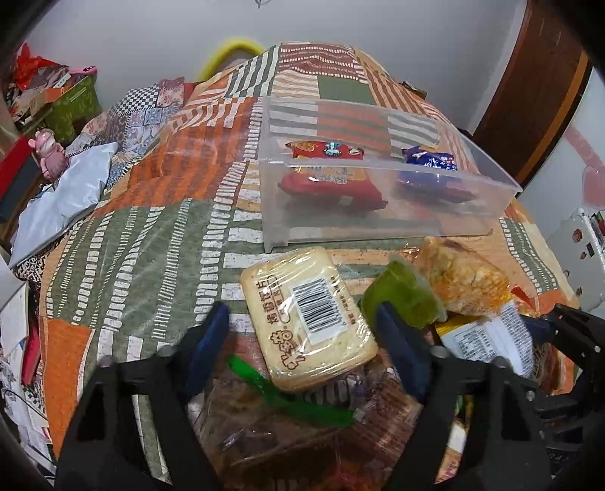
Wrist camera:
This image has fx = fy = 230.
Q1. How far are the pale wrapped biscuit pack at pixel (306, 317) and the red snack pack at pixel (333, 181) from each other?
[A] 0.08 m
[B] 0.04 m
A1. [A]

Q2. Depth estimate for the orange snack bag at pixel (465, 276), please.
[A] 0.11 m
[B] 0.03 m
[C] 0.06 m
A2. [A]

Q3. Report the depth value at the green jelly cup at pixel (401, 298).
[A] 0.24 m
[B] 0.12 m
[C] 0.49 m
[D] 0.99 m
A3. [B]

